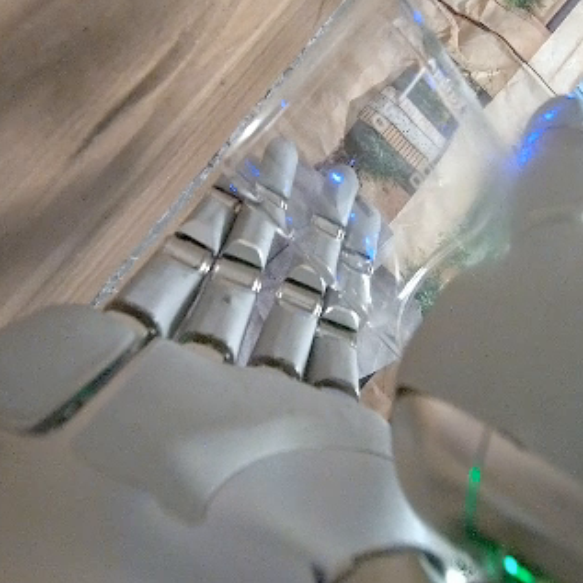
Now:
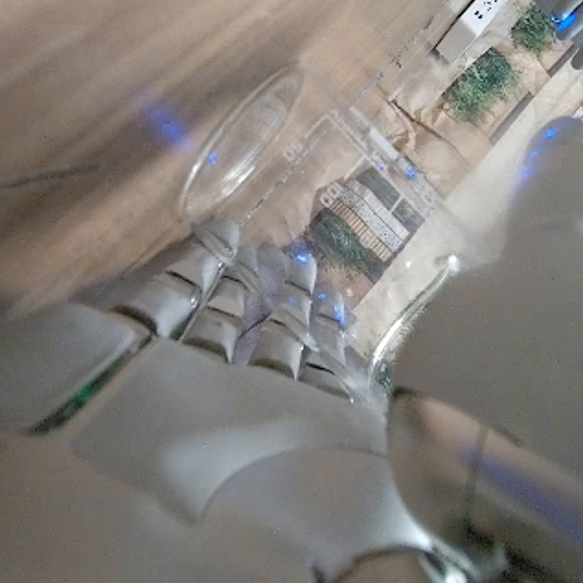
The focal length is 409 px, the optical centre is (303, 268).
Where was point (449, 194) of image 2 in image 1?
[498, 93]
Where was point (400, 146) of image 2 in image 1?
[441, 43]
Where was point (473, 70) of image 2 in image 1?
out of view
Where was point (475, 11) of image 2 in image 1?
out of view
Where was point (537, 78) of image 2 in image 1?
out of view
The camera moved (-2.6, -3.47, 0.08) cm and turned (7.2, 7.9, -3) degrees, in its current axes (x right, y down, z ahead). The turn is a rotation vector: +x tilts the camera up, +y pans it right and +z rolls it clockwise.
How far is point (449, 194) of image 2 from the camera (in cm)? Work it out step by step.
Same point in image 1: (498, 93)
Lens distortion: small, but non-square pixels can throw off triangulation
Depth by eye: about 65.9 cm
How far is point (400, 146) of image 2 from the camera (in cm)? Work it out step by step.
Same point in image 1: (441, 43)
Lens distortion: small, but non-square pixels can throw off triangulation
Depth by eye: about 66.1 cm
